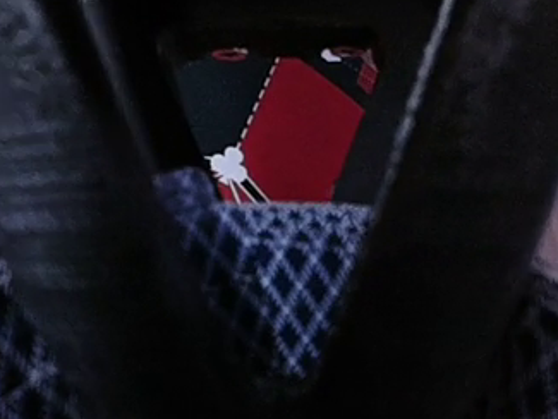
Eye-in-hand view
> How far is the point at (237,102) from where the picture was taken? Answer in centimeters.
Approx. 25.6 centimeters
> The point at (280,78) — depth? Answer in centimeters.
Approx. 27.1 centimeters
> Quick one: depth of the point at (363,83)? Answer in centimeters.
Approx. 29.3 centimeters
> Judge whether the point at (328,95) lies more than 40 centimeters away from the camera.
Nope
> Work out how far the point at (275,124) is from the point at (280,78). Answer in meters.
Approx. 0.025 meters
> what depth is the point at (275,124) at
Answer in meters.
Approx. 0.262 meters
